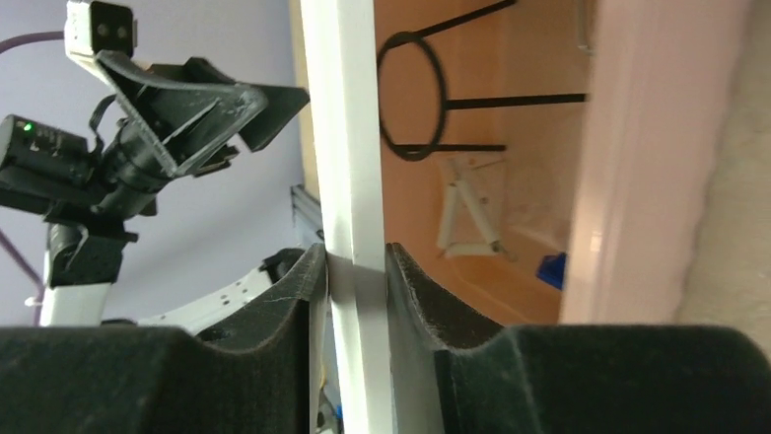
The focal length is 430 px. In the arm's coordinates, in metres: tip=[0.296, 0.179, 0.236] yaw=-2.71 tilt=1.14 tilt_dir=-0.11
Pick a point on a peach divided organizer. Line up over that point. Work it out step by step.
Peach divided organizer: pixel (482, 22)
Where the gripper would land: (693, 157)
Error right in the image ~ -0.165 m
Error up in the image ~ 0.070 m
Image right, in the arm's axes = (cos(yaw), sin(yaw)) = (cos(-2.71), sin(-2.71)) = (-0.908, -0.418)
Image up, in the arm's axes = (-sin(yaw), cos(yaw)) = (0.418, -0.908)
Move = error right * image right + error up * image up = -0.165 * (-0.908, -0.418) + 0.070 * (0.418, -0.908) = (0.179, 0.005) m
New position = tip + move = (0.296, 0.179) + (0.179, 0.005) = (0.475, 0.184) m
Distance to move = sqrt(0.179**2 + 0.005**2) = 0.179 m
Lined up before the move (within 0.02 m)? 0.179 >= 0.02, so no
